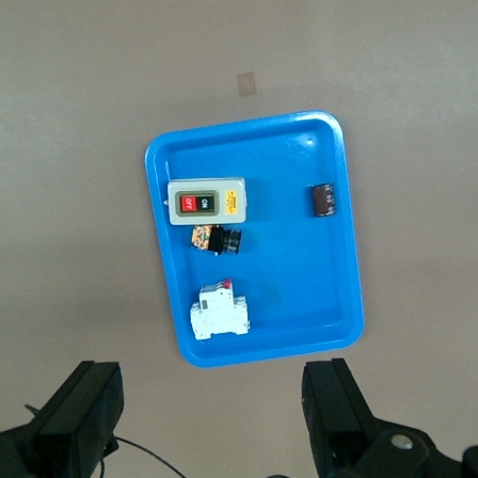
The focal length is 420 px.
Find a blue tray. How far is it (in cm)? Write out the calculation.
Location: (293, 269)
Edge pixels: (239, 122), (275, 356)
Size in pixels = sqrt((275 - 239)^2 + (356 - 122)^2) = 237 px
Real size: about 33.3 cm
Distance = focal length * real size / size in pixels = 420 * 33.3 / 237 = 59.0 cm
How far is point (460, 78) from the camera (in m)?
0.560
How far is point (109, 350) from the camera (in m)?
0.623
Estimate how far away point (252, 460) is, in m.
0.652
